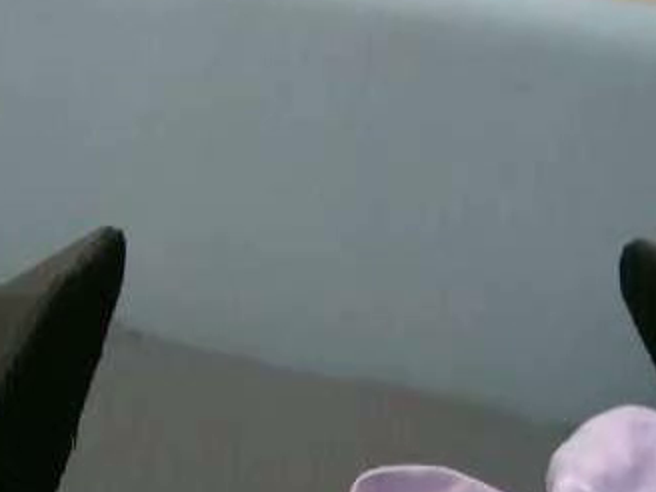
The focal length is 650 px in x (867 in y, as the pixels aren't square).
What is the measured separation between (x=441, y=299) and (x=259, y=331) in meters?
0.216

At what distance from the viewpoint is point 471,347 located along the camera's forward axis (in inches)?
29.18

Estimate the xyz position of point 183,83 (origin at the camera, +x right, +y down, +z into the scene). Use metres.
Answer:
(-0.164, -0.138, 0.733)

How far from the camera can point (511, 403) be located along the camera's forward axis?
75.3 cm

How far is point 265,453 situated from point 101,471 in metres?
0.146

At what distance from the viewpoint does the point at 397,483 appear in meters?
0.473

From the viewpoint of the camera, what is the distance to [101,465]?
554mm

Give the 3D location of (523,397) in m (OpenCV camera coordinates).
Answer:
(0.226, 0.132, 0.750)

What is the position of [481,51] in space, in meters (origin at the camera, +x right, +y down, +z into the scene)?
(0.162, -0.154, 0.691)

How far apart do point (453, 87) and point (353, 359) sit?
0.849 feet

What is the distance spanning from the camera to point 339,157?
717 mm

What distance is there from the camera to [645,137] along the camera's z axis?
69.2 cm

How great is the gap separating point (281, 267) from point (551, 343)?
0.313 m

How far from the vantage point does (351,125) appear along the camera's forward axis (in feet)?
2.337

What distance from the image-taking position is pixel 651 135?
69.1 cm

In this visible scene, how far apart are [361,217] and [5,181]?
431 millimetres

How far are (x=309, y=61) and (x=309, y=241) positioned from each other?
0.496ft

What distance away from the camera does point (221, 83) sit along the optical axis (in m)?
0.728
